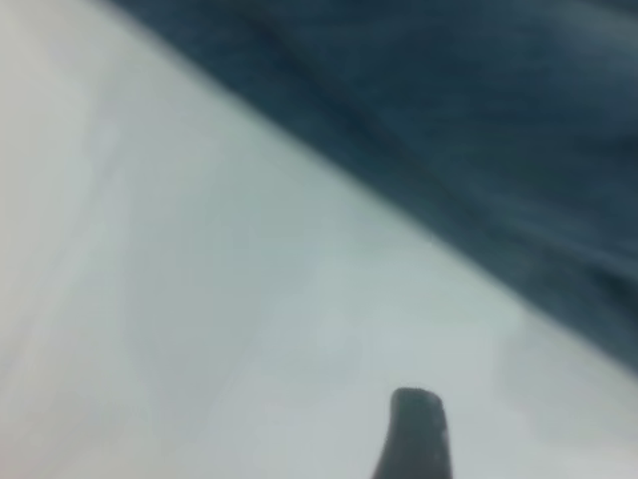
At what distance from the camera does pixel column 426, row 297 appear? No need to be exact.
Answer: 12 in.
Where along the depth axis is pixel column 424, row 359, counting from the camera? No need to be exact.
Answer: 12 in.
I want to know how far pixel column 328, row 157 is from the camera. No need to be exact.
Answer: 12 in.
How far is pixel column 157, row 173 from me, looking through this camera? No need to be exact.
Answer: 13 in.
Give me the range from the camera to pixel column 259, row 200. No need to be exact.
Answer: 12 in.
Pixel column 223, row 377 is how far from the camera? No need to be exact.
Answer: 13 in.
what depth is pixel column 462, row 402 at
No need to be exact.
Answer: 12 in.
